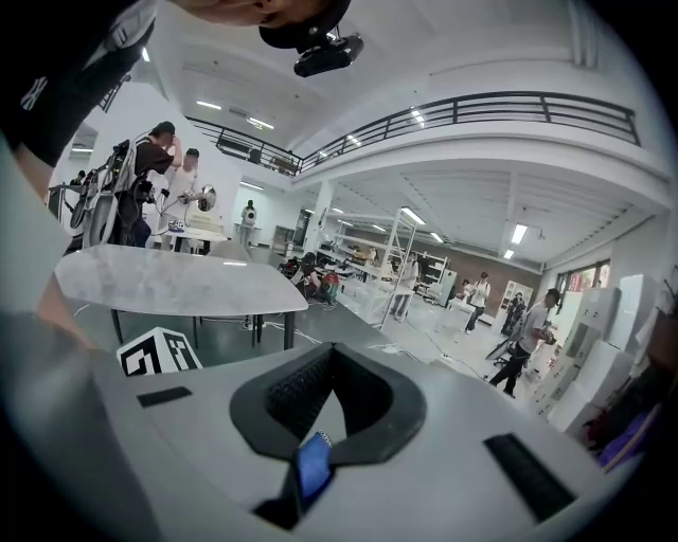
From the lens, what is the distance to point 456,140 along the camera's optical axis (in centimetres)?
133.6

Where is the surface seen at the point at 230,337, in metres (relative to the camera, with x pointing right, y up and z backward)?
(-0.938, -0.614, -1.189)

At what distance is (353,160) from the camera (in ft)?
9.028

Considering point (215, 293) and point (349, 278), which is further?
point (349, 278)

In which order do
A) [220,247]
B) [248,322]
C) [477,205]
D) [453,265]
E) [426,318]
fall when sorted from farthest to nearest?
1. [453,265]
2. [426,318]
3. [477,205]
4. [248,322]
5. [220,247]

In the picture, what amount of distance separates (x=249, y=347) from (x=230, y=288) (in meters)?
0.886

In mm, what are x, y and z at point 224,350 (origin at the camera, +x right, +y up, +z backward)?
(-889, -657, -1020)

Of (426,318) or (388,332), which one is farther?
(426,318)

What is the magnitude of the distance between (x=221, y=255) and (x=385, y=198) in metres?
4.349

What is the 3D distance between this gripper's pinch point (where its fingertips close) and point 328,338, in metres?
1.712

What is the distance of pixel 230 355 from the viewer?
1010mm

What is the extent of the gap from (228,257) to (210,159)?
3222 millimetres

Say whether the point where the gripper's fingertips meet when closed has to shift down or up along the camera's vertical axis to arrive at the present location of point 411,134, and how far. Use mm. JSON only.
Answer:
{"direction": "up", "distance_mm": 1880}

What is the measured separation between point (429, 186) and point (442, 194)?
0.361 meters

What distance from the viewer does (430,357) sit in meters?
2.099

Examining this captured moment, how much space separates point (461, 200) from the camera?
272.9 centimetres

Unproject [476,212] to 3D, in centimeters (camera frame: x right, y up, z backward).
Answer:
(314.6, 125.1, -286.0)

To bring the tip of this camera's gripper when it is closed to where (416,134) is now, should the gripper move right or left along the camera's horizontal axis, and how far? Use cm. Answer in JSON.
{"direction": "right", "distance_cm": 107.1}

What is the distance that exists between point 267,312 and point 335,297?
7.518 feet

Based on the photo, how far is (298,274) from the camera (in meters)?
1.822

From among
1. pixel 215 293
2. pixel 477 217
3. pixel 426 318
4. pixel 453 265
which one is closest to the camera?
pixel 215 293

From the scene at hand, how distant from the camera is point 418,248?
6827 mm

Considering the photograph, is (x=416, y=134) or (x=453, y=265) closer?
(x=416, y=134)

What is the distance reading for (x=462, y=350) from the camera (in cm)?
247.1

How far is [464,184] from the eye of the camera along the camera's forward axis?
216.7 centimetres

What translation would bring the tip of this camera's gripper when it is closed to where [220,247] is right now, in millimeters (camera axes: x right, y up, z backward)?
(-994, 226, -1091)

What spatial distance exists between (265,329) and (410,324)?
3.071 meters
